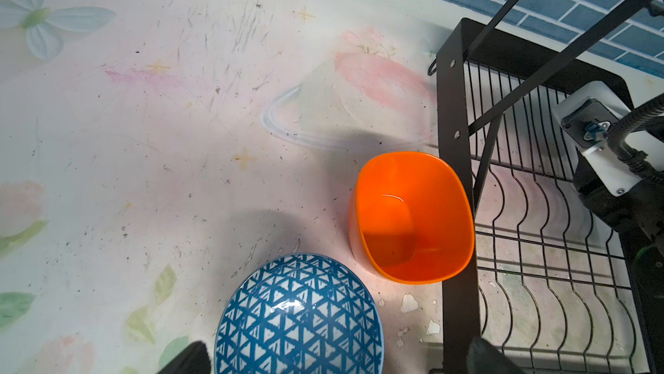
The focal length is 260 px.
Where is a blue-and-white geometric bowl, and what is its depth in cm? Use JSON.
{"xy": [300, 349], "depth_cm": 22.5}
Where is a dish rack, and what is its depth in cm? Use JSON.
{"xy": [547, 293], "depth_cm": 32.5}
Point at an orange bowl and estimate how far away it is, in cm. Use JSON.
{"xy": [410, 214], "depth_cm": 31.8}
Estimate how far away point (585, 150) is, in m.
0.258
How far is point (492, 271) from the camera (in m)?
0.317
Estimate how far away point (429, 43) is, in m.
0.411
